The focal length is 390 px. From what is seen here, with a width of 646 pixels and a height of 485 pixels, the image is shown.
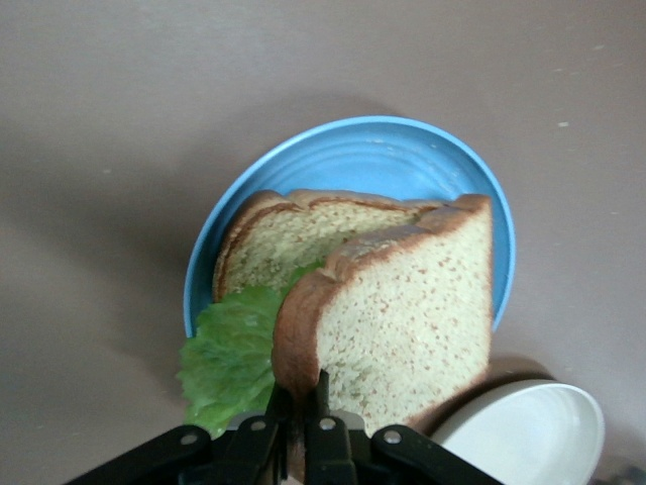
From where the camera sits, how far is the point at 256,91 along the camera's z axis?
194mm

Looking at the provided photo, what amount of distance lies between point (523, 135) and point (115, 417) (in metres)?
0.305

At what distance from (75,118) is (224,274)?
97mm

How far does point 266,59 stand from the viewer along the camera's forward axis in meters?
0.190

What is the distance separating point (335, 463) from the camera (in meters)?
0.092

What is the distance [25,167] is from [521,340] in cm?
34.2

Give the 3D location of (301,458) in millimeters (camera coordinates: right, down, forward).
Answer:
(-9, 72, 132)

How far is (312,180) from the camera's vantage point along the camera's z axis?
209 mm

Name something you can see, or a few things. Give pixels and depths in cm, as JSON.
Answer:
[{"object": "top bread slice", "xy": [404, 323], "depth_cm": 16.8}, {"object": "blue plate", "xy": [373, 152], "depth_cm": 21.3}]

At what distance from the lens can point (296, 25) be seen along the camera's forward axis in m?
0.189

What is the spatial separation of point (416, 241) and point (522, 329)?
0.201 metres

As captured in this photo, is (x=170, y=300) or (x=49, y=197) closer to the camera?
(x=49, y=197)

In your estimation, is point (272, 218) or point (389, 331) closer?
point (389, 331)

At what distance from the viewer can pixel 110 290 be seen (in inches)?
8.05

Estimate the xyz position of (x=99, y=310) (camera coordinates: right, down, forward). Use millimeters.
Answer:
(-121, 34, 206)

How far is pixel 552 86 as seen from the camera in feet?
0.793

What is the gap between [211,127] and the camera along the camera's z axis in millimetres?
193

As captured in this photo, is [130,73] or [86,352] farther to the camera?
[86,352]
